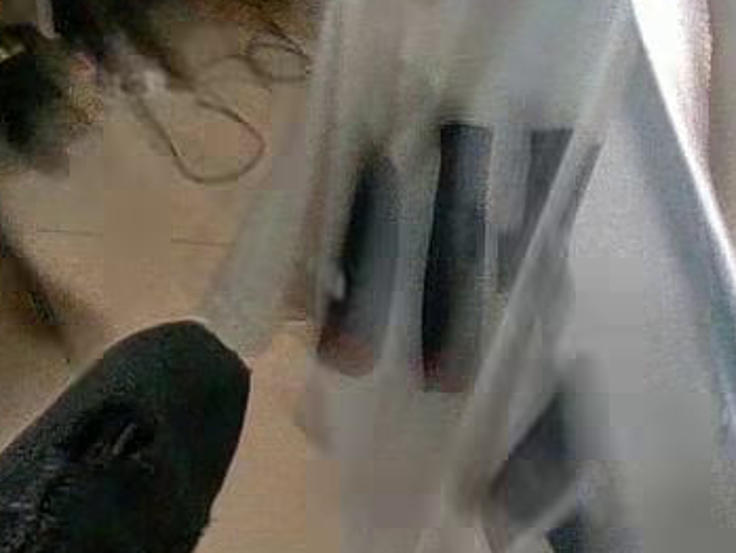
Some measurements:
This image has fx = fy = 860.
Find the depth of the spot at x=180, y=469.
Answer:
81 mm
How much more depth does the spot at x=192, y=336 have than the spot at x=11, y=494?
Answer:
33 mm
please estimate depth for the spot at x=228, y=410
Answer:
96 mm
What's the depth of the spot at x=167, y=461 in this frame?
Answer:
80 mm
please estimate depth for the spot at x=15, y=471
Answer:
70 mm
